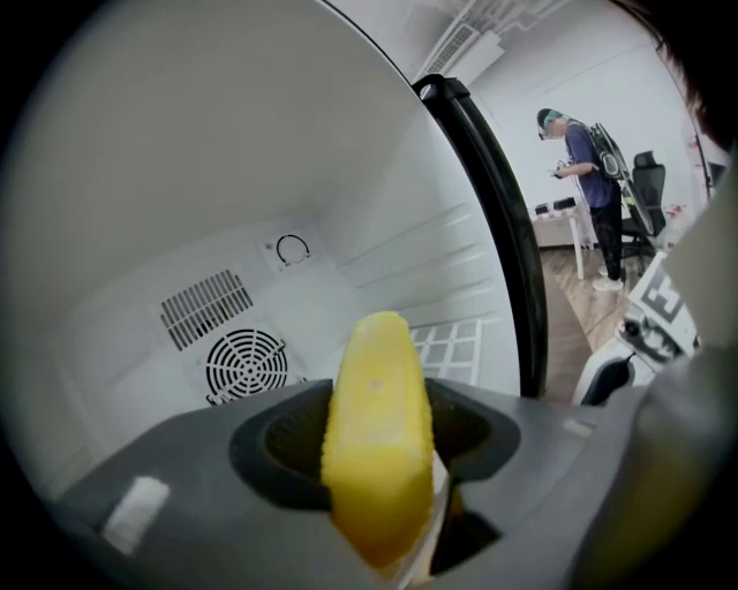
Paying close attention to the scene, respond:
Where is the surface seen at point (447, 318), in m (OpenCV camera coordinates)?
(0.096, 0.033, 0.207)

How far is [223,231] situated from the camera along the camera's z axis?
0.153m

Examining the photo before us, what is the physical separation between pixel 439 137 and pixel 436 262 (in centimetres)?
12.8

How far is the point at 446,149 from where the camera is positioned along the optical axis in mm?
128

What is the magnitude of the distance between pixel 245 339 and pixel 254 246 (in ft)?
0.359

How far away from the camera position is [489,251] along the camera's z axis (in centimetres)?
15.3

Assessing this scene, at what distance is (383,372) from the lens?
9.8 cm

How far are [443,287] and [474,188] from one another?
0.111 m

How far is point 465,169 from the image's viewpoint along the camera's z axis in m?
0.134

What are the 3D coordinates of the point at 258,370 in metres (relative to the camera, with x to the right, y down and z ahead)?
(-0.121, 0.084, 0.159)

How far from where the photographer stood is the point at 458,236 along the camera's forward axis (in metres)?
0.161

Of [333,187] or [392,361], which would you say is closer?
[392,361]

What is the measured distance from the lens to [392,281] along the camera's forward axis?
227mm

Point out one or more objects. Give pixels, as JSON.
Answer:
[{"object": "cob", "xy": [378, 443]}]

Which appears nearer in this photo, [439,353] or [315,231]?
[439,353]

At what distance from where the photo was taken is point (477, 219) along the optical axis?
0.476 ft

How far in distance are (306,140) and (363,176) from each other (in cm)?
8.3

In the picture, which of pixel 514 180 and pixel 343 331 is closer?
pixel 514 180
